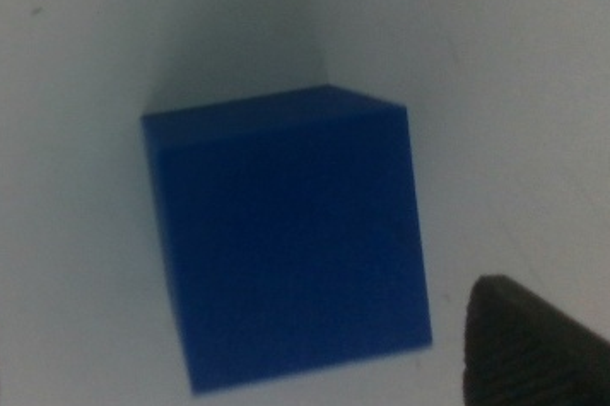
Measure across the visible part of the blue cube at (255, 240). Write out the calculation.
Real size ≈ 5.1 cm
Opposite edges: (165, 256), (418, 214)
Size in pixels = √((418 - 165)² + (256 - 214)²) = 256 px
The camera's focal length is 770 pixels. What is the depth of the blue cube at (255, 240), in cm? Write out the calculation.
Depth = focal length · real size / size in pixels = 770 · 5.1 / 256 = 15.3 cm
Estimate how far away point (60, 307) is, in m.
0.20
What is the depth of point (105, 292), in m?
0.20
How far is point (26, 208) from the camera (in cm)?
19.3
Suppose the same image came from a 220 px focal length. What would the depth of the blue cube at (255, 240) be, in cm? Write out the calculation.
Depth = focal length · real size / size in pixels = 220 · 5.1 / 256 = 4.4 cm
